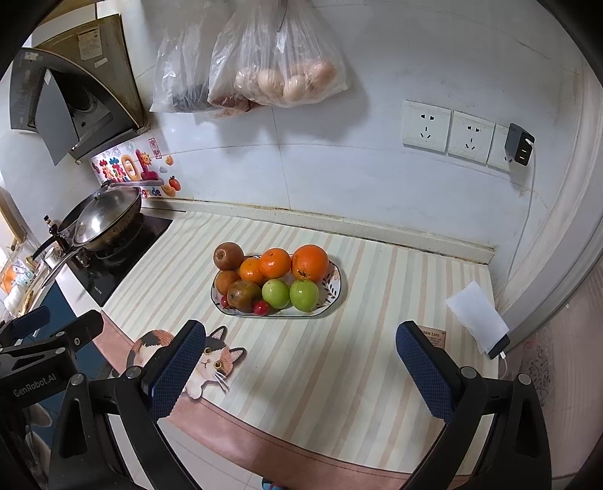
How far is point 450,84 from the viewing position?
0.25m

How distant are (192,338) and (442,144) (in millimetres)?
466

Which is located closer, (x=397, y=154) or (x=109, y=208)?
(x=397, y=154)

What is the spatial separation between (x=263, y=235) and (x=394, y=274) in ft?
1.16

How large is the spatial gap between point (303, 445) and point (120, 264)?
0.76 m

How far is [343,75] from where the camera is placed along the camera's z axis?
281 mm

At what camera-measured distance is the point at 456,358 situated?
1.089ft

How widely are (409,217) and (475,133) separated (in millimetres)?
251

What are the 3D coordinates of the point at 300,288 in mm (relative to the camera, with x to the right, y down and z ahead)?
(1, 58, 415)

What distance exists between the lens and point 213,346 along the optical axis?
16.42 inches

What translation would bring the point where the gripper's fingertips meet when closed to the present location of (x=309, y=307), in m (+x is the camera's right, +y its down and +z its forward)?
(0.016, 0.056, 0.285)

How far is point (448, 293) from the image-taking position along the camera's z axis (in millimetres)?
431

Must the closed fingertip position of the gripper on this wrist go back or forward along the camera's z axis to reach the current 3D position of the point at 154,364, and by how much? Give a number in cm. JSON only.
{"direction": "back", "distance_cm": 5.6}

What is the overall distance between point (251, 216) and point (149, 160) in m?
0.47

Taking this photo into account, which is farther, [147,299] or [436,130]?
[147,299]

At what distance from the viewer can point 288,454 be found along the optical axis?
26.6 centimetres

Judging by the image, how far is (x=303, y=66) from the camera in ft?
0.89

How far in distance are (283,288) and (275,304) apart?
0.114ft

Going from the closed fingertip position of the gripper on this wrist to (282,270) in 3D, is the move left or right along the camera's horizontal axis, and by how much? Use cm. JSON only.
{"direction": "left", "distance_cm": 3.5}

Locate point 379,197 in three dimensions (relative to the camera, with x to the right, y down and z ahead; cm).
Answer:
(17.7, -13.0, 48.9)

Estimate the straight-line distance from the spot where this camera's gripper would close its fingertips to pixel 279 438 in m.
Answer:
0.30

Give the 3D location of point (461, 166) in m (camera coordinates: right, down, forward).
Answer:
(0.316, -0.175, 0.350)

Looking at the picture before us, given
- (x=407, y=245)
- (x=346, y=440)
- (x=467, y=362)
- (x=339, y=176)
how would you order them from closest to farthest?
(x=346, y=440) < (x=467, y=362) < (x=339, y=176) < (x=407, y=245)

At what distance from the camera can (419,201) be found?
0.45 meters

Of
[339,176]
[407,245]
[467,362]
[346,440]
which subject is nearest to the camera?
[346,440]

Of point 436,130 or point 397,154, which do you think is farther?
point 397,154

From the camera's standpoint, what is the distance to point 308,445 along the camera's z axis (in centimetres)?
27.5
